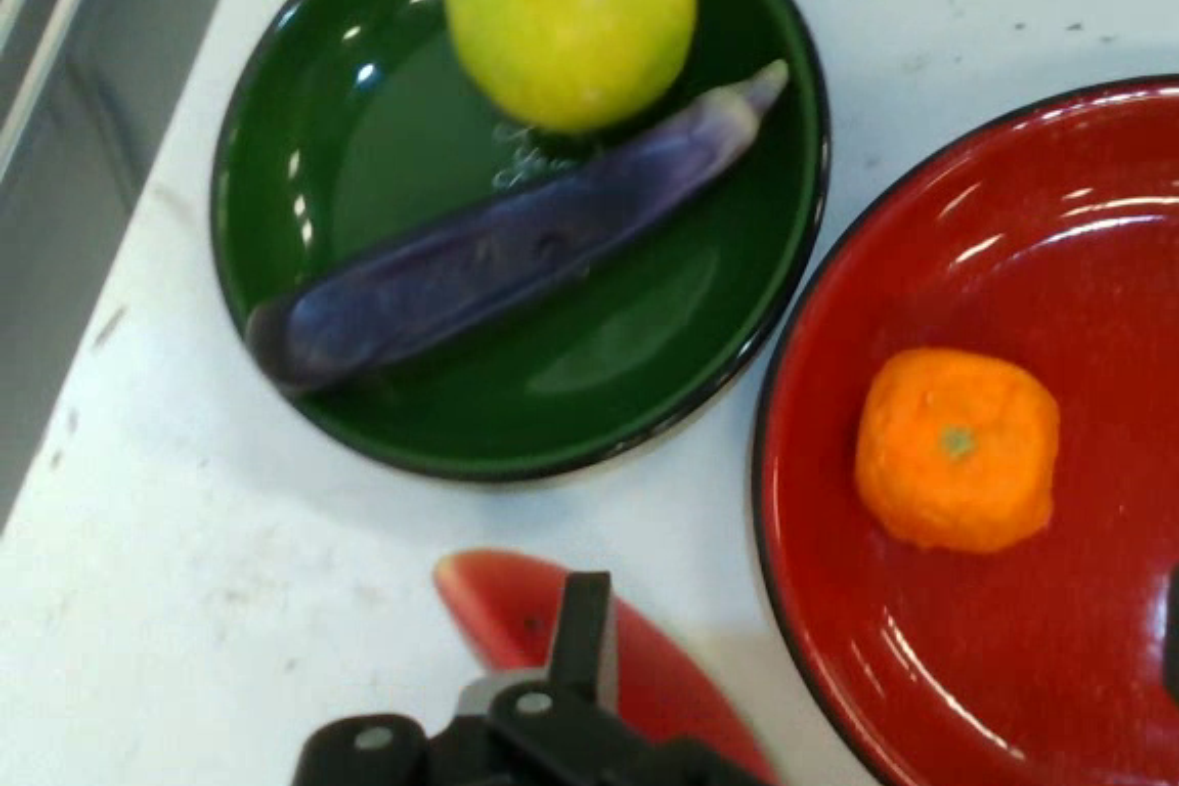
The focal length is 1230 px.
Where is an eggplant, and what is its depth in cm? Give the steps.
Position in the image: (492, 260)
Endpoints: (259, 364), (755, 135)
Apparent span = √((755 - 259)² + (364 - 135)²) = 546 px
Real span ≈ 18.0 cm
Distance = focal length · real span / apparent span = 1230 · 18.0 / 546 = 40.5 cm
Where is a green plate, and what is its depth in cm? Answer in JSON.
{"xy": [348, 125], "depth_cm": 47.4}
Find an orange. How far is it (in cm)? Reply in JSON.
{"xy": [956, 449], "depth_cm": 35.0}
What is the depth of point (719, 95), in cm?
41.3
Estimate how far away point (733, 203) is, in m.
0.430
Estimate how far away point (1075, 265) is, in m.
0.404
